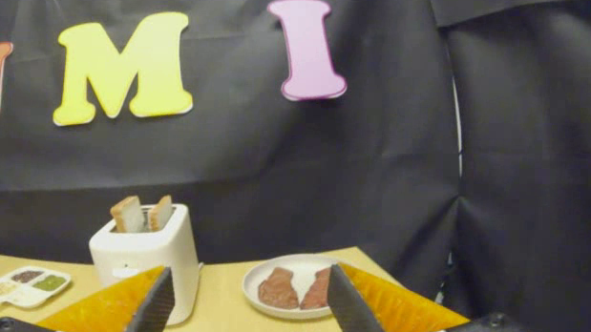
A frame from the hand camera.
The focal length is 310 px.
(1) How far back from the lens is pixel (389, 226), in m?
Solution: About 0.831 m.
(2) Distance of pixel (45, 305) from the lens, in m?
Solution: About 0.336 m.
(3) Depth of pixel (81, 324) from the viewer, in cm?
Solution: About 7.5 cm.
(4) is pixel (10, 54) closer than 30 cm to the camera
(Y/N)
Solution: N.
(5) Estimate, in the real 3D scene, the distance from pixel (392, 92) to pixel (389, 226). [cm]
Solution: About 41.7 cm.
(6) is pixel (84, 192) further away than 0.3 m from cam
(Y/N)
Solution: Y.
